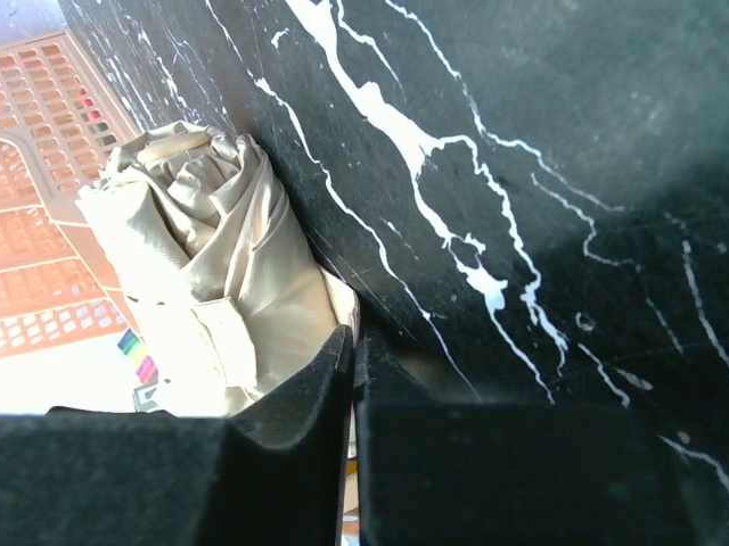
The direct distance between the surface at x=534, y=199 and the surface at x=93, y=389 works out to 0.803 m.
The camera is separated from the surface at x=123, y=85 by 0.378 m.
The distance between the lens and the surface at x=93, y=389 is 0.728 m.
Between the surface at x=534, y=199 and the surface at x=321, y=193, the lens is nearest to the surface at x=534, y=199.
